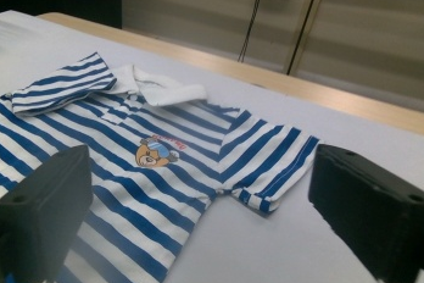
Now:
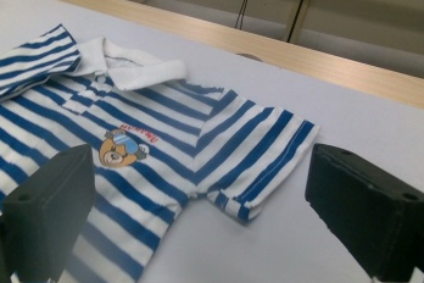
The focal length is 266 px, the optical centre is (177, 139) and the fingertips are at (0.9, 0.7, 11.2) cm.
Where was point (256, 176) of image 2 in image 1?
[273, 178]
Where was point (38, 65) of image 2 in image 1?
[78, 84]
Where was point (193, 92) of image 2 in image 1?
[213, 110]
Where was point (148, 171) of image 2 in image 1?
[180, 171]
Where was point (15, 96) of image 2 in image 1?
[58, 109]
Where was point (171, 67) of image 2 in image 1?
[194, 90]
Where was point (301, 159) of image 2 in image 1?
[310, 166]
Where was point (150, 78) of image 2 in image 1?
[177, 97]
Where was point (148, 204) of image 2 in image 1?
[182, 196]
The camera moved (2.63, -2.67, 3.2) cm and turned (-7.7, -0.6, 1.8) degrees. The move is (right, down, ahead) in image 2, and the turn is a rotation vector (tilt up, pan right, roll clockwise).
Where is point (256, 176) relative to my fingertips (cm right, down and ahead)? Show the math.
Same point in image 1: (273, 178)
Lens distortion: small
Without the rotation = (273, 178) rotated by (7.7, 0.6, -1.8) degrees = (276, 139)
Disparity in y = 139 - 176 = -37 px
Pixels from centre = 139 - 139 = 0 px
Depth = (focal length · move down - pixels from centre · move ahead) / disparity = (266 · (-2.67) - 0 · 3.2) / (-37) = (-710.22 - 0) / (-37) = -710.22 / (-37) = 19.2 cm
Right of the camera = (x - centre x) · depth / focal length = (256 - 177) · 19.2 / 266 = 5.7 cm
Down from the camera = (y - centre y) · depth / focal length = (176 - 139) · 19.2 / 266 = 2.7 cm
From the fingertips = (right, down, depth) - fingertips = (5.7, 2.7, 19.2) - (0.9, 0.7, 11.2) = (4.8, 2.0, 8.0) cm
Between the fingers? no
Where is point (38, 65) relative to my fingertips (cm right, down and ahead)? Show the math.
Same point in image 1: (78, 84)
Lens distortion: small
Without the rotation = (78, 84) rotated by (7.7, 0.6, -1.8) degrees = (75, 49)
Disparity in x = 75 - 38 = 37 px
Pixels from centre = 75 - 177 = -102 px
Depth = (focal length · move right - pixels from centre · move ahead) / disparity = (266 · 2.63 - (-102) · 3.2) / 37 = (699.58 - (-326.4)) / 37 = 1025.98 / 37 = 27.7 cm
Right of the camera ≈ -14.6 cm
Down from the camera ≈ -7.8 cm
From the fingertips = (right, down, depth) - fingertips = (-14.6, -7.8, 27.7) - (0.9, 0.7, 11.2) = (-15.5, -8.5, 16.5) cm
Between the fingers? no
